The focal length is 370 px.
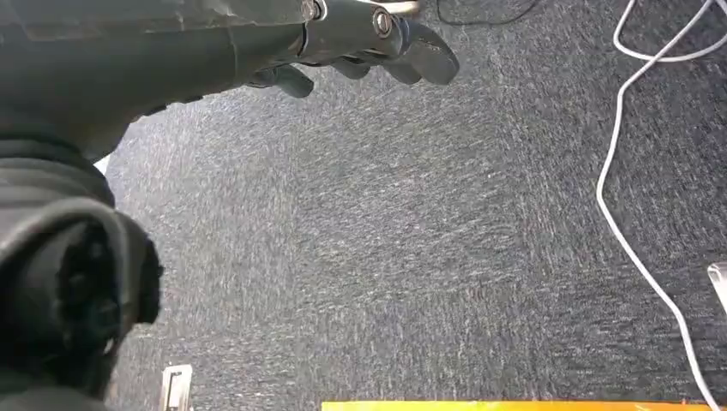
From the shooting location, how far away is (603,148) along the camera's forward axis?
0.551 meters

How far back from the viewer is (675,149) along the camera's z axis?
510 millimetres

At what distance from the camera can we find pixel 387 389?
0.593 meters

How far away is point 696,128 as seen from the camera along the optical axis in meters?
0.509

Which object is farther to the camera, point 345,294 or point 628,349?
point 345,294

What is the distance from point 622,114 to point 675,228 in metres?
0.190

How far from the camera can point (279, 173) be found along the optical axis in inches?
34.28

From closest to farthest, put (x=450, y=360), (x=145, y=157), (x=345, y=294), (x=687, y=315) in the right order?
1. (x=687, y=315)
2. (x=450, y=360)
3. (x=345, y=294)
4. (x=145, y=157)

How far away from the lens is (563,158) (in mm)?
572

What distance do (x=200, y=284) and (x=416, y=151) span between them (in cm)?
62.3

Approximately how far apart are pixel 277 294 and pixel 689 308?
67.5 cm

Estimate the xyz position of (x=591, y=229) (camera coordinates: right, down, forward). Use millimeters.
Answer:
(315, 31, 519)

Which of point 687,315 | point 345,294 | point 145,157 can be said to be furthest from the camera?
point 145,157

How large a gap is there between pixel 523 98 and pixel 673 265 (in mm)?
343

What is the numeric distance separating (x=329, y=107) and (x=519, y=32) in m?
0.425

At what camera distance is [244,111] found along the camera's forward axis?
1011 mm

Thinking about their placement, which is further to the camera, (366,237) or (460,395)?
(366,237)

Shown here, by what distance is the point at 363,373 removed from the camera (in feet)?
2.050

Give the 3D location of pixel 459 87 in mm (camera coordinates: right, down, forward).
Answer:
(174, -232, 710)

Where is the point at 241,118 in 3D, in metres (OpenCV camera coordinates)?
(-0.353, -0.244, 1.006)

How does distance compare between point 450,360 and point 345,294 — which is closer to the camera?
point 450,360

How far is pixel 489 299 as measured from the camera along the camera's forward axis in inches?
21.69

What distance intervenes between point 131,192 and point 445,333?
1119 millimetres
